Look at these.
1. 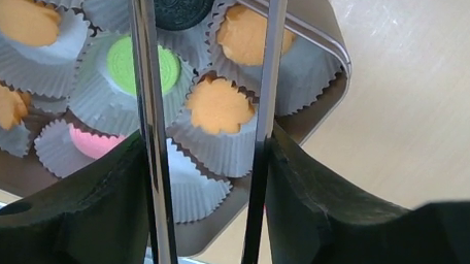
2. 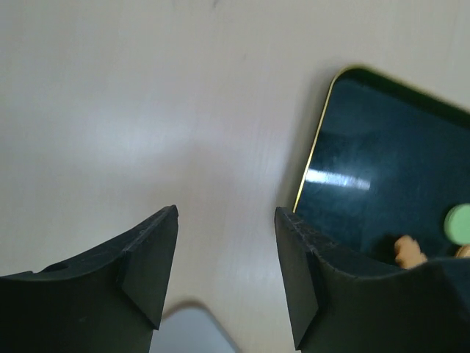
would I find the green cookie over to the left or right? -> right
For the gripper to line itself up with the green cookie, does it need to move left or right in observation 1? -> left
